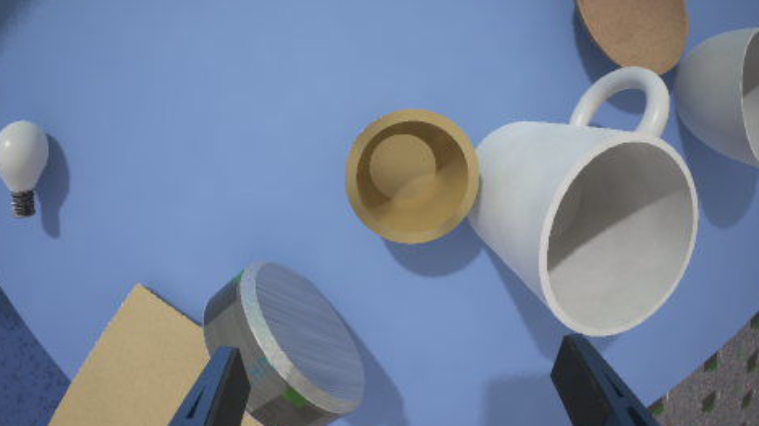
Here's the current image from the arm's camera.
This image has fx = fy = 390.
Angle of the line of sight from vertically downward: 14 degrees
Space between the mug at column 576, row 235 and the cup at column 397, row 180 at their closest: 0.5 cm
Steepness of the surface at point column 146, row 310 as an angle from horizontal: 49 degrees
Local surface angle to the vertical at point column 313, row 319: 0 degrees
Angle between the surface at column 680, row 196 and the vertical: 0 degrees
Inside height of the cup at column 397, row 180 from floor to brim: 3.5 cm
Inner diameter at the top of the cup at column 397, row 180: 4.8 cm
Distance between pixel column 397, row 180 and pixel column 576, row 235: 10.6 cm
